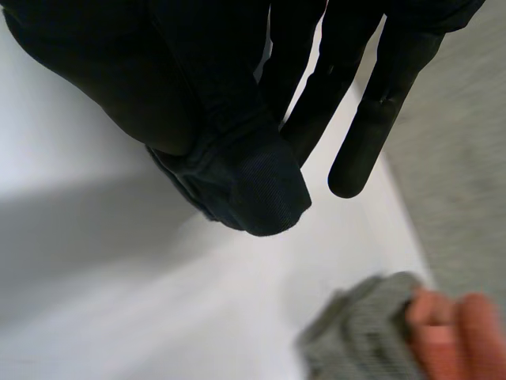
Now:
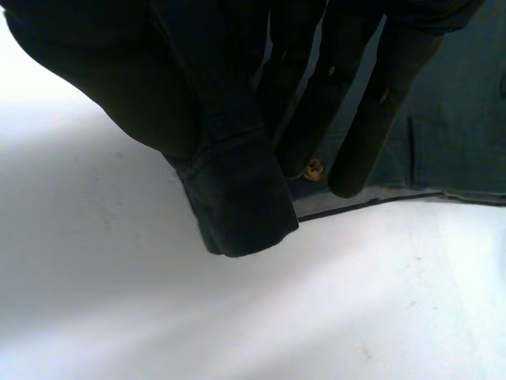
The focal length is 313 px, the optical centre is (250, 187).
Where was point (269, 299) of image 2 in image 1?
out of view
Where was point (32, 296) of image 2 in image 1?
out of view
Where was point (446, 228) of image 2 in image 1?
[233, 288]
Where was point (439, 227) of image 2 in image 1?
[226, 289]
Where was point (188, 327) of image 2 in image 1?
out of view
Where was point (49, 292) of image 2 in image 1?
out of view
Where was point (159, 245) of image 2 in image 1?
out of view
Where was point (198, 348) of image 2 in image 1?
out of view
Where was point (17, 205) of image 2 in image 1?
out of view
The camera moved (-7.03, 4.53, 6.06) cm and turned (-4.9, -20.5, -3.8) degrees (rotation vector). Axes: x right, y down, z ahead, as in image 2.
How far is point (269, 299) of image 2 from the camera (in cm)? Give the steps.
Same point in image 1: out of view, so can't triangulate
Depth by eye ≈ 18.7 cm
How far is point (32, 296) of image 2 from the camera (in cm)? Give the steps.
Same point in image 1: out of view, so can't triangulate
Depth by eye ≈ 15.4 cm
